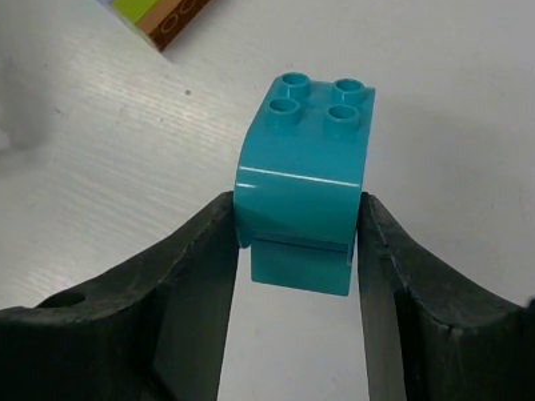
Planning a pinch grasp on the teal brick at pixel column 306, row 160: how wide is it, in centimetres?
3.2 cm
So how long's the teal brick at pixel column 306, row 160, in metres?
0.066 m
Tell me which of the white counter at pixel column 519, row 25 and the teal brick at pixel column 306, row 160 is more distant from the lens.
The white counter
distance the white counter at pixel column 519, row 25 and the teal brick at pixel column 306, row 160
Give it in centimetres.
24.4 cm
